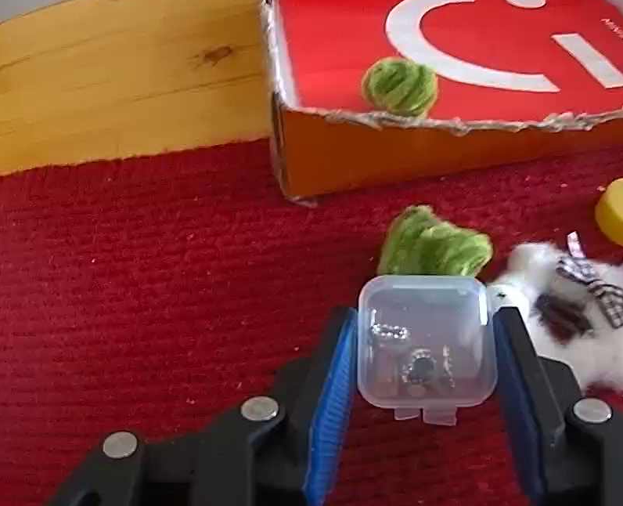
> In three-dimensional space, how far apart are pixel x=246, y=46 and the green fuzzy ball at pixel x=434, y=243? Round it.
approximately 8 inches
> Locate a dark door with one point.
I'd need a view that shows the dark door, and this one doesn't.
> is the camera less than 2 inches away from pixel x=437, y=329
(Y/N)
N
> When you look at this picture and think about how far things are from the camera, which would you say is nearer, the red cloth at pixel x=110, y=282 or pixel x=128, y=59?
the red cloth at pixel x=110, y=282
> Estimate how far from the lens pixel x=340, y=269 is. Round it.
approximately 7 inches
> Less than 3 inches between the lens and the white plush toy? (Y/N)
N
